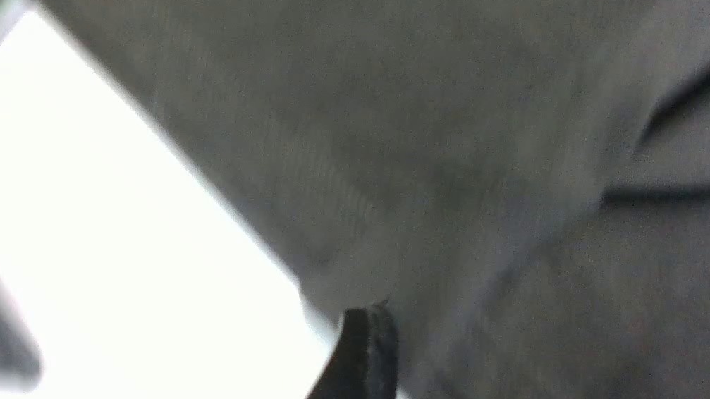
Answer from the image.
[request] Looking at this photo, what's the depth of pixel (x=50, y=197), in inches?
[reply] 8.4 inches
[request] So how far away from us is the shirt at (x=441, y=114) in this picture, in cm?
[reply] 19.1 centimetres
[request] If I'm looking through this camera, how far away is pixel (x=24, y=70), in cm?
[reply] 21.1 centimetres
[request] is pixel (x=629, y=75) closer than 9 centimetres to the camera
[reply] no
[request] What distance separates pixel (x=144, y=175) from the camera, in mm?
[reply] 207 millimetres
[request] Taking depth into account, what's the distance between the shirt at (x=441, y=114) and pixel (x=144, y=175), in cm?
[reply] 9.8 centimetres
